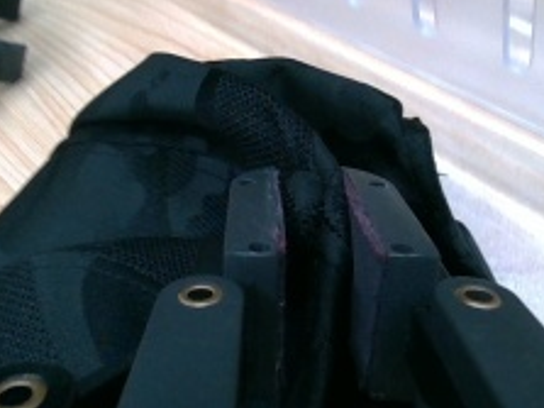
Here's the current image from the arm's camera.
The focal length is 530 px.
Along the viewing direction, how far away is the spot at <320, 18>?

25.5 cm

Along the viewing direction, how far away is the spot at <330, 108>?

14.6 cm

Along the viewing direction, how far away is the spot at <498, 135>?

20.4 cm

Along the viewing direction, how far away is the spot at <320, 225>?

10.2 cm

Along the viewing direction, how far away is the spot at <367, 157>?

14.4 cm

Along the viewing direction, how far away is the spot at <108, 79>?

28.5 cm

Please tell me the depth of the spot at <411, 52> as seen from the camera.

22.1 cm

